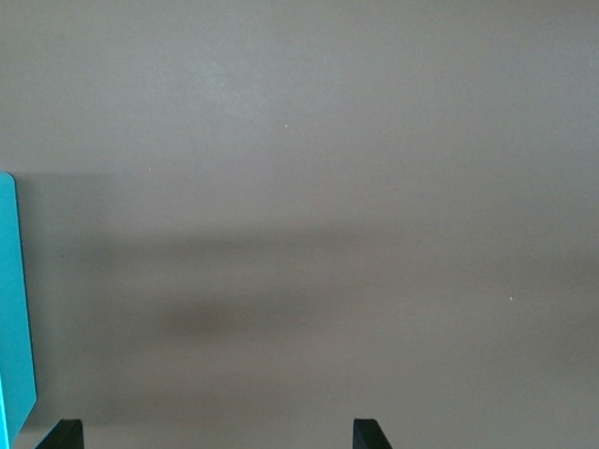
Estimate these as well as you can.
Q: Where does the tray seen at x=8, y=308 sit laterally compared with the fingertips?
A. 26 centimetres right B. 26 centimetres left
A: B
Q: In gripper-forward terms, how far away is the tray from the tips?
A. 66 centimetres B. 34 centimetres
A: B
